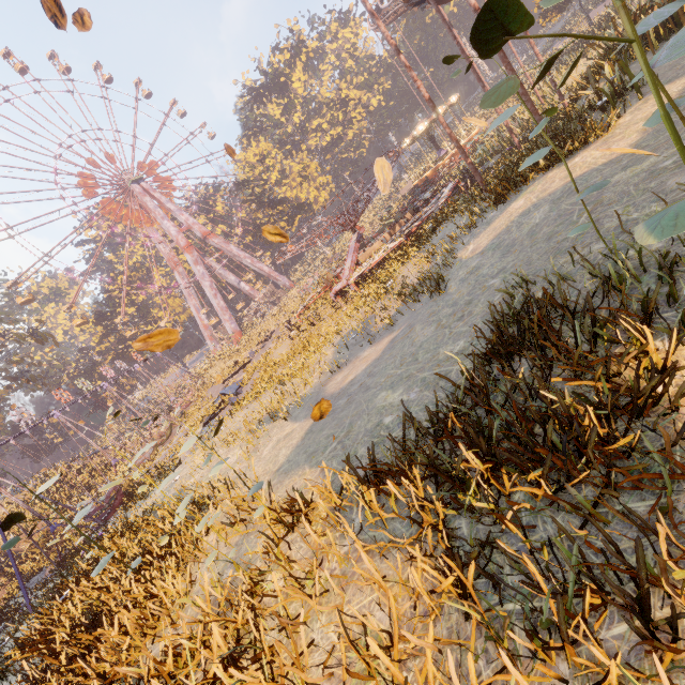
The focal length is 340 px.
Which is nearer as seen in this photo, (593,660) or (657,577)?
(657,577)

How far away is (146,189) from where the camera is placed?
50281 millimetres

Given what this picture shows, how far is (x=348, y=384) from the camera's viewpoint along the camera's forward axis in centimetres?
716

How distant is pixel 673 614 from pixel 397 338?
619 centimetres

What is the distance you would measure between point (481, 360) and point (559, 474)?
1968 mm

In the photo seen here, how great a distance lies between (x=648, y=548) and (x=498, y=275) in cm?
468

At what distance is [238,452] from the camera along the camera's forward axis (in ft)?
26.3

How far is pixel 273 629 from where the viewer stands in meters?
2.84

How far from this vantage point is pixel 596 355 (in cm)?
268

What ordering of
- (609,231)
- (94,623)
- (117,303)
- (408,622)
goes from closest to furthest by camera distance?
(408,622) → (609,231) → (94,623) → (117,303)

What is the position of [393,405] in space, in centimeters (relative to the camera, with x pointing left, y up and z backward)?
(-69, -85, -464)

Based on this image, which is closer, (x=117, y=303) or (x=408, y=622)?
(x=408, y=622)

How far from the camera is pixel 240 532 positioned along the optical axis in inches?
171

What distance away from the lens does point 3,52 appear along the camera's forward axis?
45.7 meters

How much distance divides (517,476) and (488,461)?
22 cm

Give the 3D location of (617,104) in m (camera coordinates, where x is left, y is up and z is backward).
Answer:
(-6.56, 5.69, -8.19)

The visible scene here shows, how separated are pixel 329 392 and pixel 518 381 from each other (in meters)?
5.07

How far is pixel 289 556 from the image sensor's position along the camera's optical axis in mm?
3518

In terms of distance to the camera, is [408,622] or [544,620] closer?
[544,620]

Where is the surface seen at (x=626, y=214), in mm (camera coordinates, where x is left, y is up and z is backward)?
(-3218, 1449, -3879)

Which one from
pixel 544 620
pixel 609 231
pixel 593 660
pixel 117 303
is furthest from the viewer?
pixel 117 303

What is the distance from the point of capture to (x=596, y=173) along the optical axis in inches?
237

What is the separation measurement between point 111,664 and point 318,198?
173ft
